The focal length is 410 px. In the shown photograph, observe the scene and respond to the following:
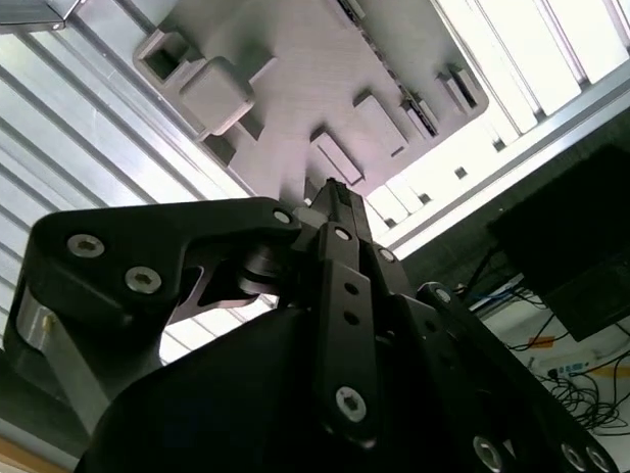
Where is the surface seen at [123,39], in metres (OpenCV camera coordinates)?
(-0.153, -0.157, 0.315)

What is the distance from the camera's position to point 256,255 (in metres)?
0.116

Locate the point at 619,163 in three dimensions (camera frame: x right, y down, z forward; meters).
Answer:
(0.825, -0.197, 1.091)

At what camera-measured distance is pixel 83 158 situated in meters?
0.364

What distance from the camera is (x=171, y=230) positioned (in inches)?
3.70

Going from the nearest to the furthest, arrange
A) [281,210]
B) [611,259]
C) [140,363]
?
[140,363]
[281,210]
[611,259]

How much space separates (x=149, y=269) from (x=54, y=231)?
0.77 inches

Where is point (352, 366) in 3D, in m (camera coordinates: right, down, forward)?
(0.007, 0.024, 0.076)

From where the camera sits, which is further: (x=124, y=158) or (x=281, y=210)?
(x=124, y=158)

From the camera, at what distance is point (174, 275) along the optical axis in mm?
83

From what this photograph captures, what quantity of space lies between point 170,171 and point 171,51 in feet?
0.355

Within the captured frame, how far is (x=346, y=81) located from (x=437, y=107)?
0.079 m

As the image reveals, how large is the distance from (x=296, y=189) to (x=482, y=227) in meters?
1.090

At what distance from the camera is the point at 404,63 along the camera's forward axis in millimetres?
317

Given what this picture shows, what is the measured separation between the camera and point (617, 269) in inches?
37.32

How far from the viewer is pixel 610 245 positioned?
960 millimetres

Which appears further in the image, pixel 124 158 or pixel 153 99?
pixel 124 158

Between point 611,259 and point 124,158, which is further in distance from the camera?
point 611,259

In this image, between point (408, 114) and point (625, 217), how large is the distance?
94.3 cm

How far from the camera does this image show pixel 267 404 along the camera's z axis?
2.69 inches

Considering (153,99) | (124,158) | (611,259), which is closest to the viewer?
(153,99)

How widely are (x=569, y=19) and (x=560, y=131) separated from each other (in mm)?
88

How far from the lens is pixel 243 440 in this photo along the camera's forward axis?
6.1 centimetres
